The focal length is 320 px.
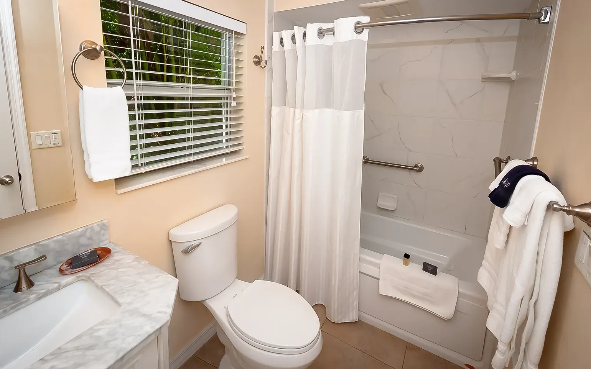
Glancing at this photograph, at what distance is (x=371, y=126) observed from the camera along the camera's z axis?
2.79 m

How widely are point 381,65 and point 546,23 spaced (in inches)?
51.4

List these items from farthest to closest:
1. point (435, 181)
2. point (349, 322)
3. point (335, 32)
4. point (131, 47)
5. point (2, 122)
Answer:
point (435, 181)
point (349, 322)
point (335, 32)
point (131, 47)
point (2, 122)

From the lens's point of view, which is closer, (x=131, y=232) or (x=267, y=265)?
(x=131, y=232)

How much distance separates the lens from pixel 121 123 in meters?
1.20

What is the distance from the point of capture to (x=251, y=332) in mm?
1418

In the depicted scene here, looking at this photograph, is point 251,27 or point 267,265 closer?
point 251,27

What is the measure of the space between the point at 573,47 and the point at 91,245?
188 cm

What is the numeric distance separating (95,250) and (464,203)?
8.06 feet

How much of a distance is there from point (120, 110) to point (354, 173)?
1294 mm

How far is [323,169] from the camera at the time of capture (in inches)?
78.9

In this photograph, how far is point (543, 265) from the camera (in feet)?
3.32

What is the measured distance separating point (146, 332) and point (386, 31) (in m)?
2.59

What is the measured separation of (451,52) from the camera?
93.1 inches

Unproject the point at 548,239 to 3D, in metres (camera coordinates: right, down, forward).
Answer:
(0.77, 0.17, 1.00)

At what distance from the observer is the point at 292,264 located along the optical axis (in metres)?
2.25

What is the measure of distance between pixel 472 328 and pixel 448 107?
153cm

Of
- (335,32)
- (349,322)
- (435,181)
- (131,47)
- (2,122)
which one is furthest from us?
(435,181)

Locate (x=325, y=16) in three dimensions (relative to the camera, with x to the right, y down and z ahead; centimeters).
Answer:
(20, -114, 218)

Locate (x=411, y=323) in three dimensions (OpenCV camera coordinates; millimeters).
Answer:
(719, 869, 2027)

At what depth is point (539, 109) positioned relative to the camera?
141 cm

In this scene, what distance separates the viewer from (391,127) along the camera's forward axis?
8.86ft

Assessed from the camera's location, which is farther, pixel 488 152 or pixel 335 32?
pixel 488 152
